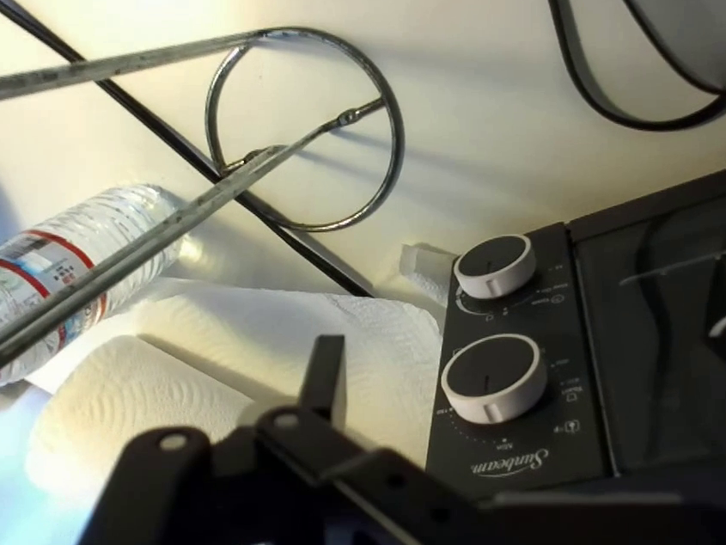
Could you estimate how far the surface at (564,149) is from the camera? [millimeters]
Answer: approx. 351 mm
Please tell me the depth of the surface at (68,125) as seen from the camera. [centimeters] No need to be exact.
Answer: approx. 43 cm
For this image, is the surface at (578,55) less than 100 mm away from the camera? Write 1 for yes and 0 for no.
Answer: 0
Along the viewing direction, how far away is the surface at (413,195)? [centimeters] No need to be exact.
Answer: approx. 39 cm
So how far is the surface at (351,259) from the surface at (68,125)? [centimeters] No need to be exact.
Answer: approx. 21 cm
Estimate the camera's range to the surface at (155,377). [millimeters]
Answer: approx. 448 mm
